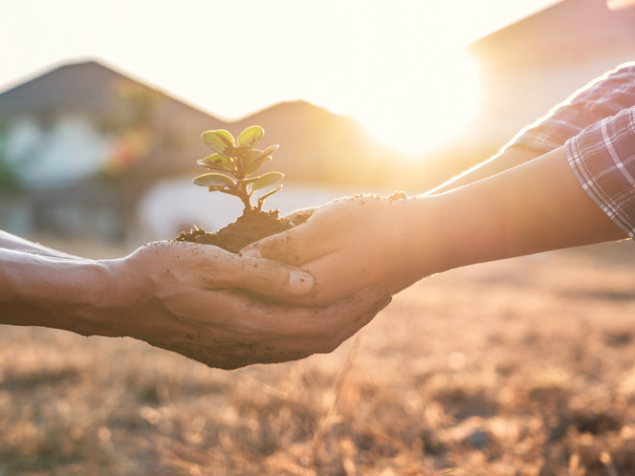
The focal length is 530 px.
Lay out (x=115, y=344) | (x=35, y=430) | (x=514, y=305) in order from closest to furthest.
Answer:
1. (x=35, y=430)
2. (x=115, y=344)
3. (x=514, y=305)

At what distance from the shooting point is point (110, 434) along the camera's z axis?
232 centimetres

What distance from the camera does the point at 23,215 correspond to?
1849 cm

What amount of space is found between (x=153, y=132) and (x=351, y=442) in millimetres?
18216

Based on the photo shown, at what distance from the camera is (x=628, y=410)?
258 centimetres

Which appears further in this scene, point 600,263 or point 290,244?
point 600,263

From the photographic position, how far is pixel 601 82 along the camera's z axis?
179 cm

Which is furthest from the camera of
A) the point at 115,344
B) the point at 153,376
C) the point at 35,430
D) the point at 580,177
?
the point at 115,344

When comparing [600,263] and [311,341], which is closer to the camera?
[311,341]

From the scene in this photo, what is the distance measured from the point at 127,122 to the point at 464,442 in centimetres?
1846

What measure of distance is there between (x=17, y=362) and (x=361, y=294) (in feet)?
8.61

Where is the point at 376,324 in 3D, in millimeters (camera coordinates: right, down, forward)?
(555, 839, 5198)

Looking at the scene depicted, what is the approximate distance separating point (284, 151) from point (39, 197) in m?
11.2

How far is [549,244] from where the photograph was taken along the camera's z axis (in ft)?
4.56

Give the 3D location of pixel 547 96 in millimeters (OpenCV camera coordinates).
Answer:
(5753, -3589, 14005)

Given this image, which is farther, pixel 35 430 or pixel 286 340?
pixel 35 430

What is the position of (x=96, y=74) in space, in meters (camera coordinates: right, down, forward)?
(-11.11, -8.23, 25.46)

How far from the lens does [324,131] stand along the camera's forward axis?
38.3ft

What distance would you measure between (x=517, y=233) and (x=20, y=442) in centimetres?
206

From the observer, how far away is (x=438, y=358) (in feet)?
12.4

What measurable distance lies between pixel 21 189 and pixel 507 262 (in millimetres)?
17016

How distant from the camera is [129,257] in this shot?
130cm

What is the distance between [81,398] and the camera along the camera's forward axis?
2665mm
